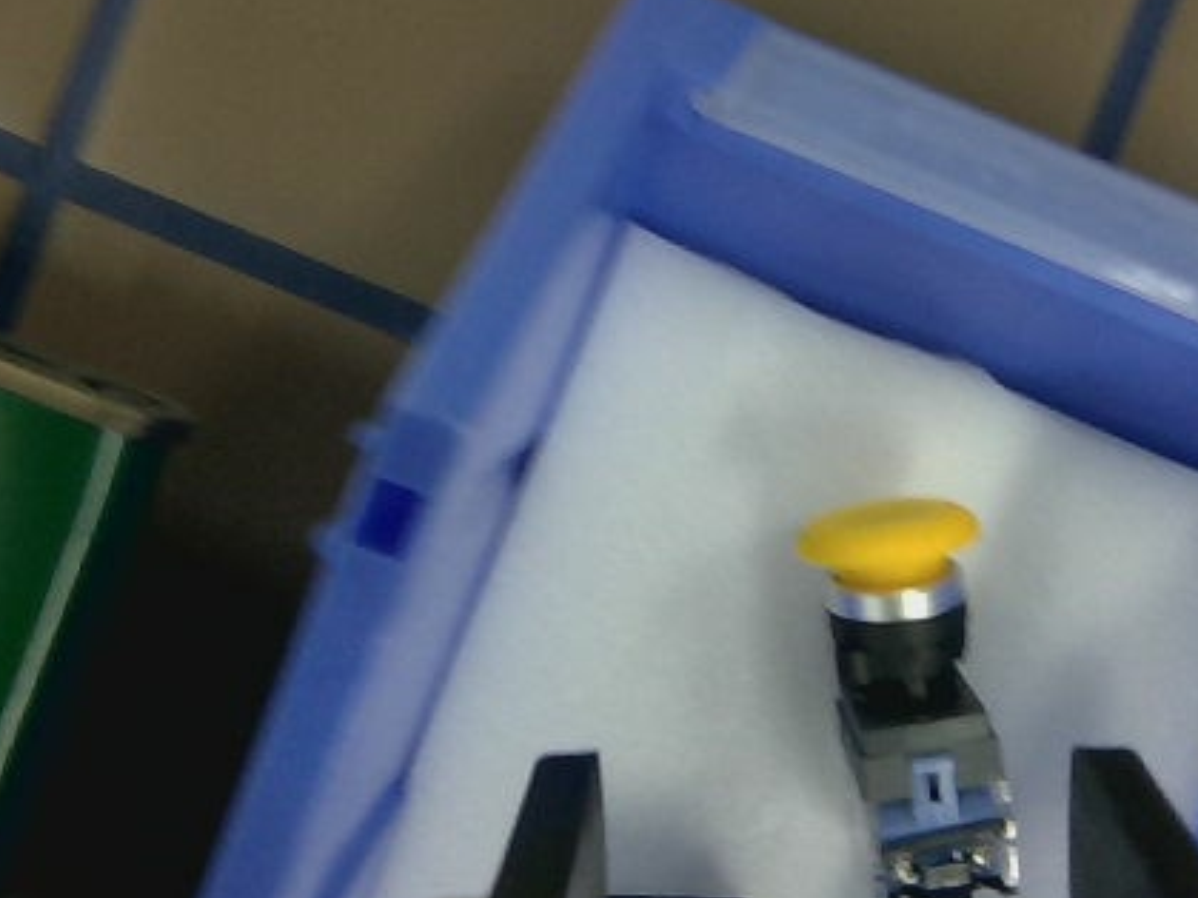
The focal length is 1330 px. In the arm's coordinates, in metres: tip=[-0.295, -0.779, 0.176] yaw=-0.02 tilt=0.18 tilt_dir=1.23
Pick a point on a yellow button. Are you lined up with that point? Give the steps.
Yellow button: at (894, 651)
Spot straight below the gripper: (755, 633)
Gap right in the image ≈ 0.026 m
Gap up in the image ≈ 0.001 m
Image right, in the arm's axes = (cos(yaw), sin(yaw)) = (cos(-0.02), sin(-0.02)) = (1.000, -0.020)
Image up, in the arm's axes = (-sin(yaw), cos(yaw)) = (0.020, 1.000)
Move = gap right × image right + gap up × image up = 0.026 × (1.000, -0.020) + 0.001 × (0.020, 1.000) = (0.026, 0.000) m
Target = tip + move = (-0.295, -0.779) + (0.026, 0.000) = (-0.269, -0.779) m
Distance to move = √(0.026² + 0.000²) = 0.026 m
Lined up (within 0.02 m)? 0.026 ≥ 0.02, so no
